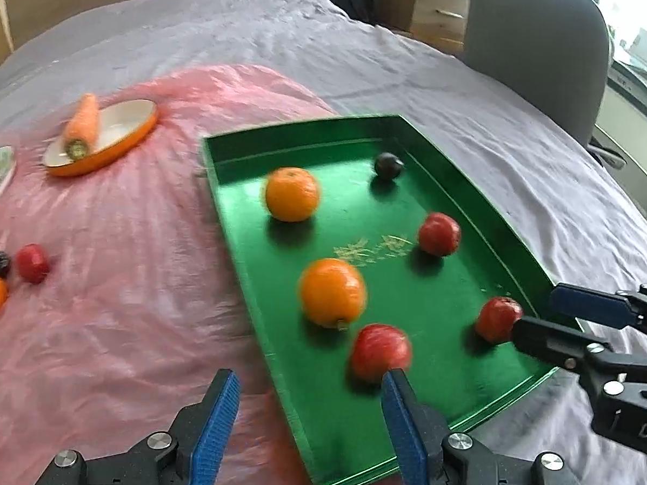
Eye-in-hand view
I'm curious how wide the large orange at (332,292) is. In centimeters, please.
4.1 cm

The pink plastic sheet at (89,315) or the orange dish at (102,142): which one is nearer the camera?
the pink plastic sheet

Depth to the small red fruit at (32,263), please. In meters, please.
0.213 m

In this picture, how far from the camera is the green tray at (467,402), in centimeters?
18.6 cm

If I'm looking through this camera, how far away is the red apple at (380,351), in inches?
6.9 in

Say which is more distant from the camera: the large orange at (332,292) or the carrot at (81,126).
the carrot

